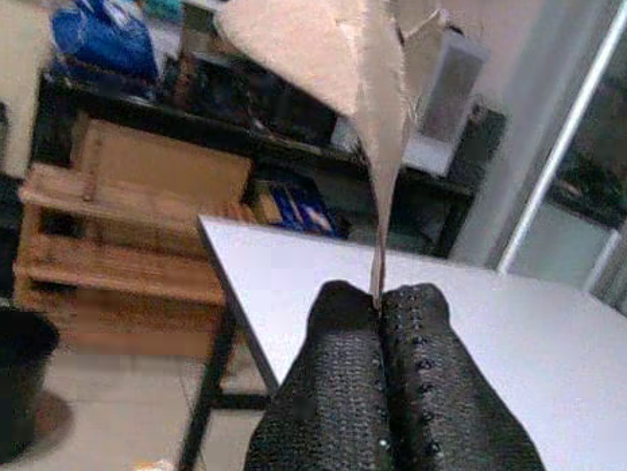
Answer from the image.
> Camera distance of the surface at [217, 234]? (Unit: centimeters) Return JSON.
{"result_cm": 64.6}
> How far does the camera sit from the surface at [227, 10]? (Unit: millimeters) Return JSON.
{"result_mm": 114}
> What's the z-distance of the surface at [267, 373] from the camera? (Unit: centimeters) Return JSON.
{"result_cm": 42.0}
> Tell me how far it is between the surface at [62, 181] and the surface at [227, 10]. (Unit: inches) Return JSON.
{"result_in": 49.1}
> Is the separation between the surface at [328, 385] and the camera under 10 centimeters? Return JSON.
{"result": true}
